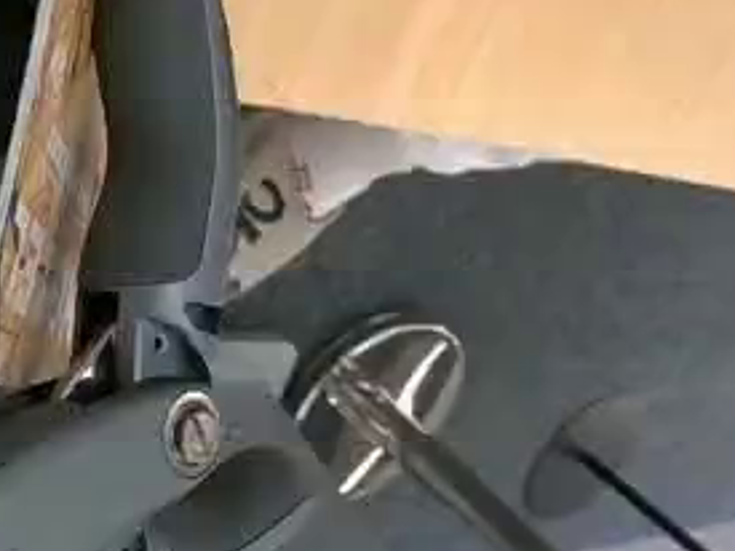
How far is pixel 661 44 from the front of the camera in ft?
1.313

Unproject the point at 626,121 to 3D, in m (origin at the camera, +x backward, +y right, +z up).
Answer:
(-0.412, 0.082, 0.052)

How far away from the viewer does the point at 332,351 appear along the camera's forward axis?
1742 mm

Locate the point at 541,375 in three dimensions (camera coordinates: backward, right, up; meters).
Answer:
(-2.223, 0.290, -0.175)

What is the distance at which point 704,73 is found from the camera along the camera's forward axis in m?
0.425

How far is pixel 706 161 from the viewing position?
46.1 cm

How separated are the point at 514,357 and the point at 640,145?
1713 mm

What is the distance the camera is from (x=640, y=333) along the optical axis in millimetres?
2390

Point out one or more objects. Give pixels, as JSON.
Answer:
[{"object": "thin card", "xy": [57, 92]}]

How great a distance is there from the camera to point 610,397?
246.4cm

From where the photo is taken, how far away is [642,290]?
2.308m

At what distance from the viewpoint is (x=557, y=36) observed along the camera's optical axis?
363 millimetres
